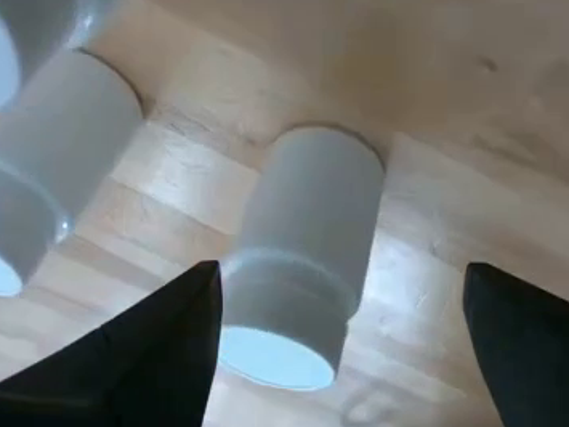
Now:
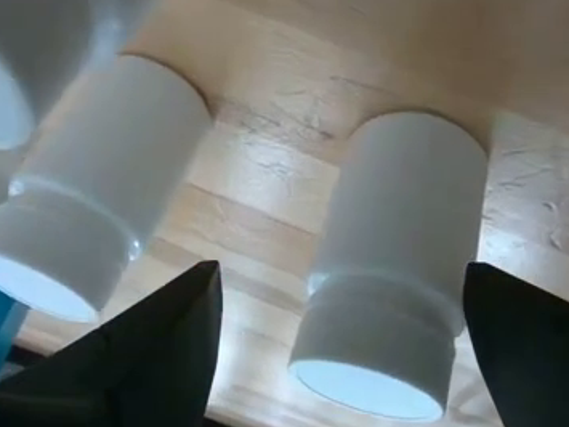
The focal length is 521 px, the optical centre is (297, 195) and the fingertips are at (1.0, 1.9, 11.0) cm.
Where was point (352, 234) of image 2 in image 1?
[275, 225]
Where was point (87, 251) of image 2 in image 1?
[21, 225]
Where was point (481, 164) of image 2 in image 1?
[380, 177]
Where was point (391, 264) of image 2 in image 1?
[307, 252]
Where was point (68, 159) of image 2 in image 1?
[10, 139]
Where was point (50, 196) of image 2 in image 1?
out of view
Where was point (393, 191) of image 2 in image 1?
[306, 191]
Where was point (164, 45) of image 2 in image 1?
[111, 48]
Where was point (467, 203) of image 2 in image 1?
[367, 208]
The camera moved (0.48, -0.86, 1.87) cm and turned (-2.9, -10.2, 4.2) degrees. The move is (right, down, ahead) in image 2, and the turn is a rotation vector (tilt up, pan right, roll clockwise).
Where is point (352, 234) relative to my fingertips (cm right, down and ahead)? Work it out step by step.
Match in image 1: (275, 225)
Lens distortion: small
With the camera's turn undone = (275, 225) rotated by (2.9, 10.2, -4.2) degrees = (369, 197)
Disparity in y = 197 − 234 = -37 px
Pixels from centre = 197 − 195 = 2 px
Depth = (focal length × move down − pixels from centre × move ahead) / disparity = (521 × (-0.86) − 2 × 1.87) / (-37) = (-448.06 − 3.74) / (-37) = -451.8 / (-37) = 12.2 cm
Right of the camera = (x − centre x) × depth / focal length = (352 − 297) × 12.2 / 521 = 1.3 cm
Down from the camera = (y − centre y) × depth / focal length = (234 − 195) × 12.2 / 521 = 0.9 cm
Offset = (right, down, depth) − fingertips = (1.3, 0.9, 12.2) − (1.0, 1.9, 11.0) = (0.3, -1.0, 1.2) cm
Between the fingers? no
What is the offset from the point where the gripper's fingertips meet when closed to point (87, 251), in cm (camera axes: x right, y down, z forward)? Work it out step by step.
Match in image 1: (21, 225)
Lens distortion: small
With the camera's turn undone = (21, 225) rotated by (2.9, 10.2, -4.2) degrees = (133, 213)
Disparity in x = 133 − 87 = 46 px
Pixels from centre = 133 − 297 = -164 px
Depth = (focal length × move right − pixels from centre × move ahead) / disparity = (521 × 0.48 − (-164) × 1.87) / 46 = (250.08 − (-306.68)) / 46 = 556.76 / 46 = 12.1 cm
Right of the camera = (x − centre x) × depth / focal length = (87 − 297) × 12.1 / 521 = -4.9 cm
Down from the camera = (y − centre y) × depth / focal length = (251 − 195) × 12.1 / 521 = 1.3 cm
Offset = (right, down, depth) − fingertips = (-4.9, 1.3, 12.1) − (1.0, 1.9, 11.0) = (-5.9, -0.6, 1.1) cm
Between the fingers? no
